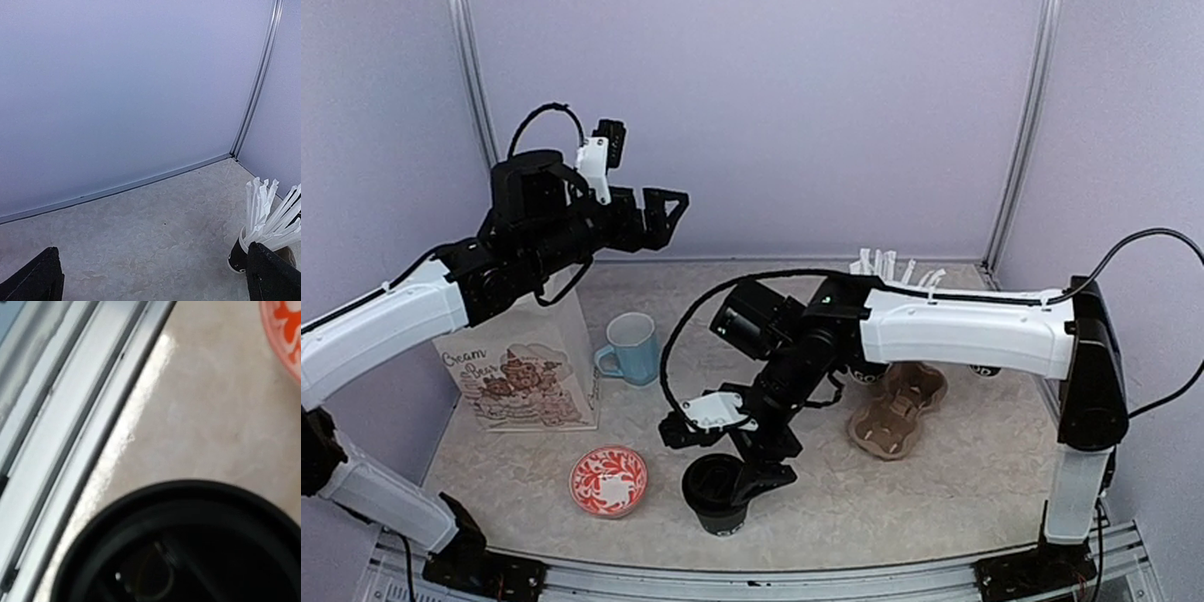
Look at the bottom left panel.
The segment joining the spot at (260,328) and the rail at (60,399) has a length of thirteen centimetres.
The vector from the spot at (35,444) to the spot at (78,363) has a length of six centimetres.
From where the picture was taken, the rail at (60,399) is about twenty-six centimetres away.
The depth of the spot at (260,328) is twenty-six centimetres.
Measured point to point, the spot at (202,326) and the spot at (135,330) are four centimetres apart.
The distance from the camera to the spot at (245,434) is twenty-four centimetres.
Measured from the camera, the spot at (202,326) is twenty-six centimetres away.
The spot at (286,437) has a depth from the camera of twenty-four centimetres.
